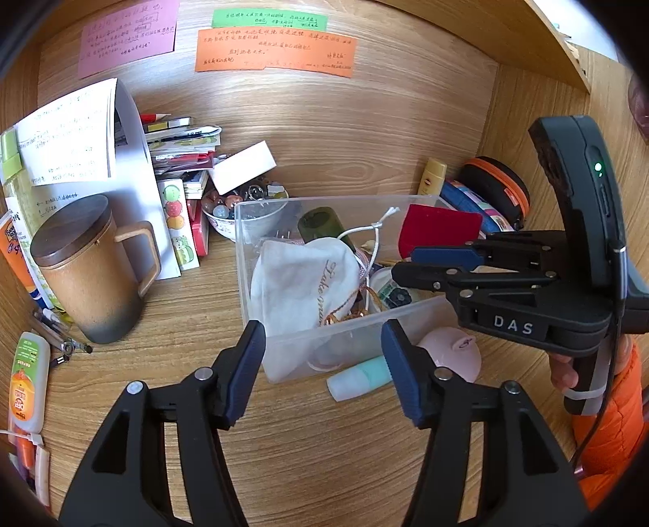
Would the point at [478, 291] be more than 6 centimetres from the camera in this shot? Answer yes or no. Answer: yes
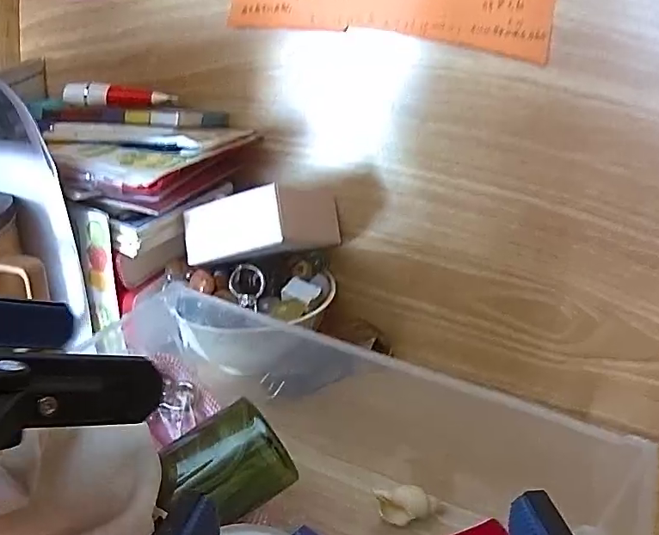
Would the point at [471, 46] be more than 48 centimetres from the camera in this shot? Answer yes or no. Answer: no
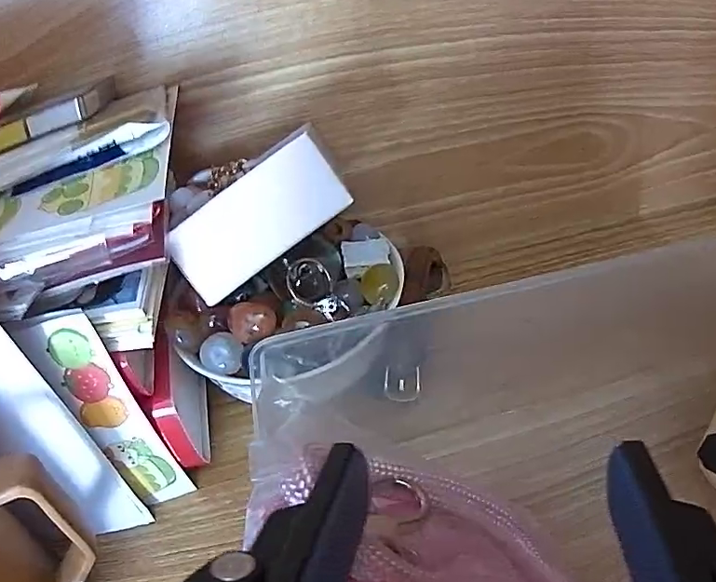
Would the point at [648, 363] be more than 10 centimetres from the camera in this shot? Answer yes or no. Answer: yes
